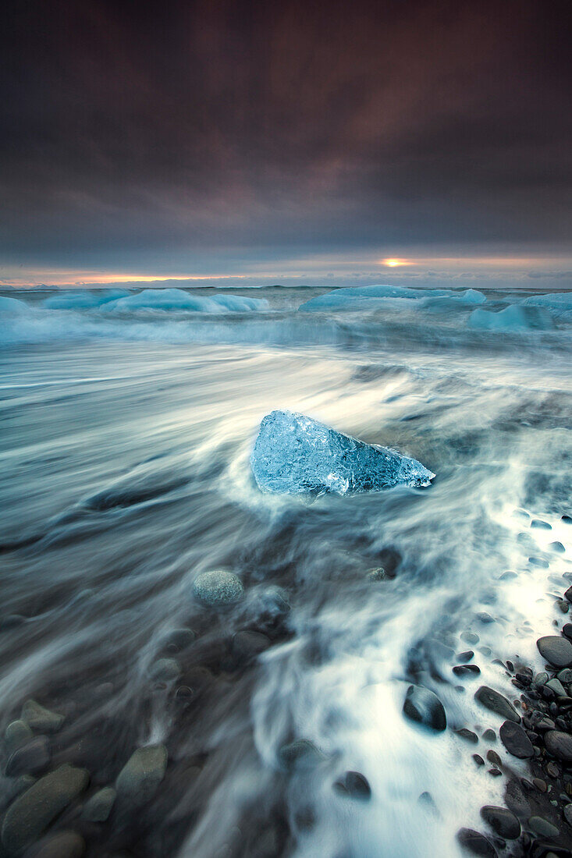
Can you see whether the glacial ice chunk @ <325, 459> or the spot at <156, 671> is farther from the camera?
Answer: The glacial ice chunk @ <325, 459>.
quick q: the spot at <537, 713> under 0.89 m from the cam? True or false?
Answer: False.
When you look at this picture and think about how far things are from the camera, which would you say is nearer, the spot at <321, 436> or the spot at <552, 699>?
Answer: The spot at <552, 699>.
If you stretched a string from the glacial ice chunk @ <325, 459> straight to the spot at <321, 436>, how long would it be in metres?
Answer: 0.11 m.
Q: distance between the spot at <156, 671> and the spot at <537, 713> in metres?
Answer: 1.03 m.
